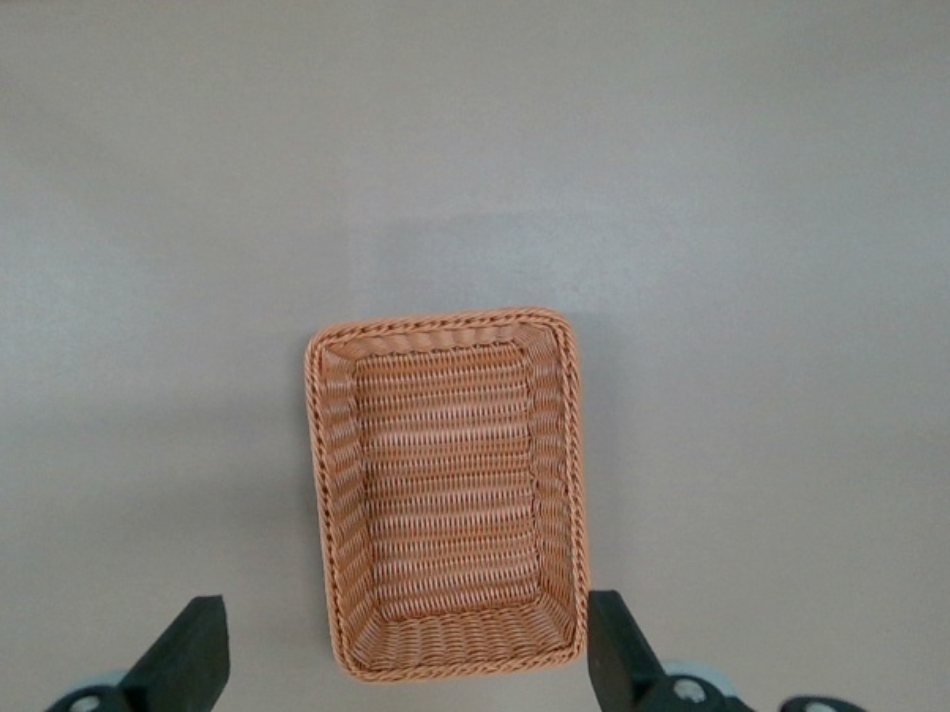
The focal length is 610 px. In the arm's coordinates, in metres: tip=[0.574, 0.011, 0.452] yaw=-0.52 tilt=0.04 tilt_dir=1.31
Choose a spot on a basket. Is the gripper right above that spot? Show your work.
Basket: at (442, 417)
Spot straight below the gripper: (438, 406)
Gap right in the image ≈ 0.004 m
Gap up in the image ≈ -0.011 m
Image right, in the arm's axes = (cos(yaw), sin(yaw)) = (cos(-0.52), sin(-0.52)) = (0.868, -0.497)
Image up, in the arm's axes = (-sin(yaw), cos(yaw)) = (0.497, 0.868)
Move = gap right · image right + gap up · image up = 0.004 · (0.868, -0.497) + (-0.011) · (0.497, 0.868) = (-0.002, -0.012) m
New position = tip + move = (0.574, 0.011) + (-0.002, -0.012) = (0.572, -0.001) m
Length of the move = √((-0.002)² + (-0.012)²) = 0.012 m
Lined up (within 0.02 m)? 0.012 < 0.02, so yes
